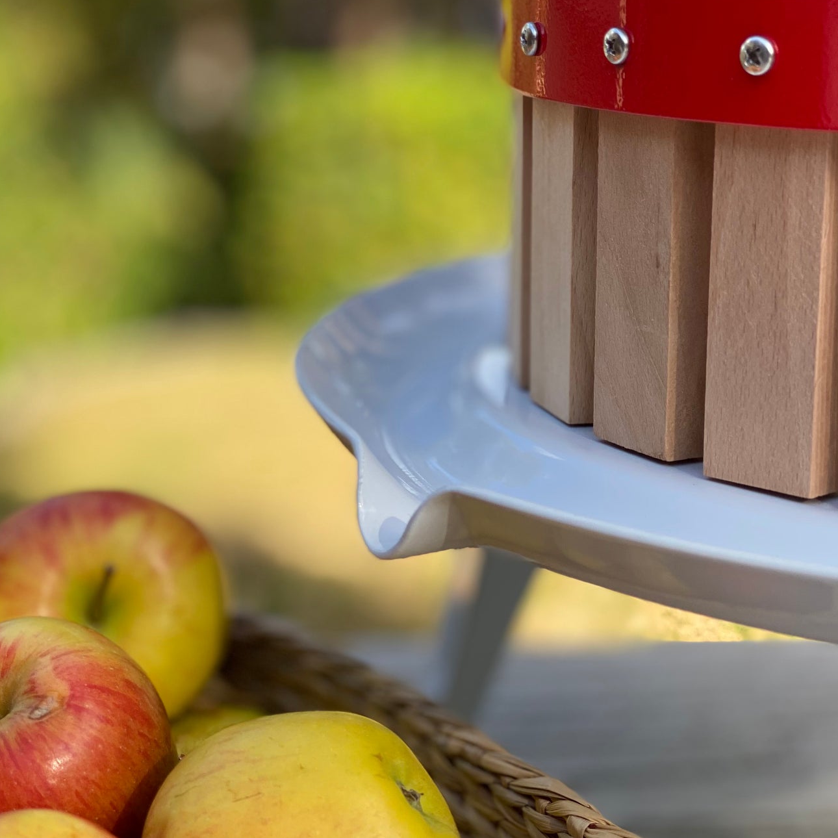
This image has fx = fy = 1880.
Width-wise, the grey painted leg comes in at 2.4 cm.
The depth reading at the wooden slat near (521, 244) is 51.3 cm.
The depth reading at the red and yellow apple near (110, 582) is 53.7 cm.
